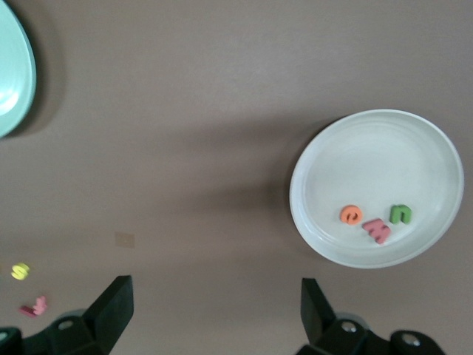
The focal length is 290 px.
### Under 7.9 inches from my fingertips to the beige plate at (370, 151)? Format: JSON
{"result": false}

